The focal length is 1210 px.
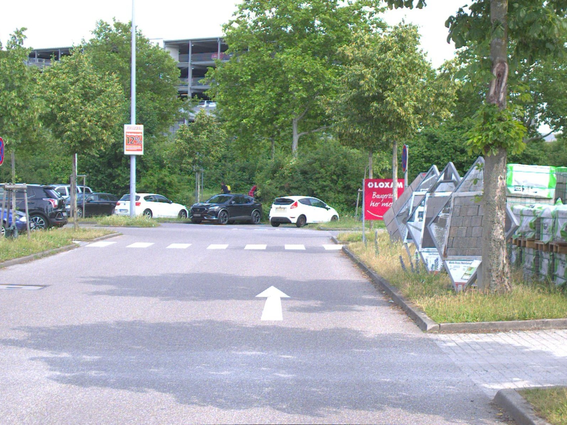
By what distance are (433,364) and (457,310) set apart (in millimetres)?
2839

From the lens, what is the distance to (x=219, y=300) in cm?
1631

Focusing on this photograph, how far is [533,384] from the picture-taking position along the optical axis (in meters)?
9.52

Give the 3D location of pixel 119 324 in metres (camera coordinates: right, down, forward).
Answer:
(-1.81, 1.22, 13.38)

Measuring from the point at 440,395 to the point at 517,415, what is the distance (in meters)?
0.98

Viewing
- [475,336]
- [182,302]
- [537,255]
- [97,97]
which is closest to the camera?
[475,336]

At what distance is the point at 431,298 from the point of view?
15023 millimetres

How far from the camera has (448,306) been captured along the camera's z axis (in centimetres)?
1383

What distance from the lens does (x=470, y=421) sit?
7.96 m

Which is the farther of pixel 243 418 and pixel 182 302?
pixel 182 302

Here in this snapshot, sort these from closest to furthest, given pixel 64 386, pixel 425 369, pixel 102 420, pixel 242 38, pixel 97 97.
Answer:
1. pixel 102 420
2. pixel 64 386
3. pixel 425 369
4. pixel 97 97
5. pixel 242 38

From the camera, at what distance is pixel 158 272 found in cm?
2135

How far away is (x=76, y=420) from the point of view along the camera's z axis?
26.2 ft

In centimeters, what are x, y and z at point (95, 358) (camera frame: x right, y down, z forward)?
(-166, 128, 1077)

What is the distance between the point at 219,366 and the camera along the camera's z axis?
1033 cm

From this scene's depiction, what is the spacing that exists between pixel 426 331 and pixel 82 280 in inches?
317

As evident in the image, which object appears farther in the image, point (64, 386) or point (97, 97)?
point (97, 97)

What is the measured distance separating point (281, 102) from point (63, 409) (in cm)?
6539

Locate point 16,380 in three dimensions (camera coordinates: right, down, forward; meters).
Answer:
(-2.10, 1.31, 9.54)

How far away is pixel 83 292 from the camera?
17.3 meters

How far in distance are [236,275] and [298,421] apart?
1286 cm

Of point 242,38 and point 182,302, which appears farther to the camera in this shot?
point 242,38

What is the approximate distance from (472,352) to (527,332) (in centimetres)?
140
